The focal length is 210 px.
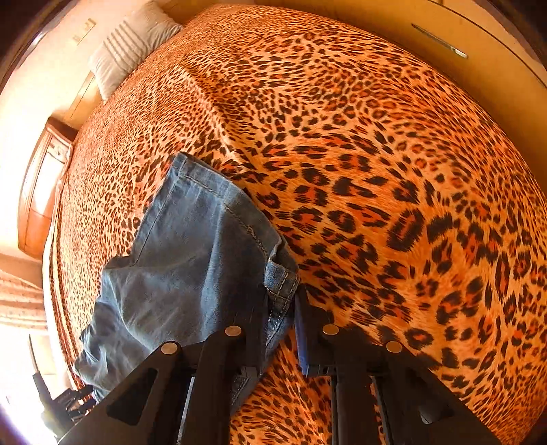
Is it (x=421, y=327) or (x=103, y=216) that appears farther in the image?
(x=103, y=216)

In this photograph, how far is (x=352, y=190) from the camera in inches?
5.76

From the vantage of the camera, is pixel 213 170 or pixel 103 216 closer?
pixel 213 170

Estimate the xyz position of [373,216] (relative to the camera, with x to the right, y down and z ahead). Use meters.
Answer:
(0.068, -0.013, 0.137)

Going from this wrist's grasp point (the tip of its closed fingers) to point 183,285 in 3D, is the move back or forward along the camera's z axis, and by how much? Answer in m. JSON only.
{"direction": "forward", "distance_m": 0.038}

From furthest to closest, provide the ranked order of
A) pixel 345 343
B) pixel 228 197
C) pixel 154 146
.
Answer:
1. pixel 154 146
2. pixel 228 197
3. pixel 345 343

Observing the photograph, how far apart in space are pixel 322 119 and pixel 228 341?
0.603 ft

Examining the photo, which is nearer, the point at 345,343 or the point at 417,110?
the point at 345,343

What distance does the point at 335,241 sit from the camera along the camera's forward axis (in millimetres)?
143

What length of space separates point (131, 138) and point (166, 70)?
0.716 ft

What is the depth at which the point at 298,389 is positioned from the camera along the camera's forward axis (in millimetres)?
125

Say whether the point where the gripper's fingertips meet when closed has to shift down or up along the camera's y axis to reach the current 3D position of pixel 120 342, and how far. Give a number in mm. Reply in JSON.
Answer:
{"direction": "down", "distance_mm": 103}

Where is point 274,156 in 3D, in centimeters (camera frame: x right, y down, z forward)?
(-0.3, -6.8, 17.4)

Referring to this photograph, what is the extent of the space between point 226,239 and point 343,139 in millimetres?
125

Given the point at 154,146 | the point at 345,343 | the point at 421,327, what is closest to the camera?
the point at 345,343

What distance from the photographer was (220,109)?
21.7cm

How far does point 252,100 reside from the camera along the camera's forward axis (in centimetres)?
20.4

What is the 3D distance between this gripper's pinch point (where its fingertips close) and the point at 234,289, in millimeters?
38

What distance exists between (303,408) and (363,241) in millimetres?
135

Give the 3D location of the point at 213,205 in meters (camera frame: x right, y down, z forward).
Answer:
(-0.054, -0.025, 0.169)

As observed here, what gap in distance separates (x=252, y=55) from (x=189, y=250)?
295 mm

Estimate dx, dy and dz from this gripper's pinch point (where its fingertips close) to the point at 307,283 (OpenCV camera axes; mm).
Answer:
(20, -3, 14)

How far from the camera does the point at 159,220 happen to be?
0.194 meters

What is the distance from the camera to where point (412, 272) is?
0.121m

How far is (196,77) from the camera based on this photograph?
26.0 cm

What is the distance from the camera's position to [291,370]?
0.130m

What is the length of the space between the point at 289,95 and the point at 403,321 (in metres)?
0.230
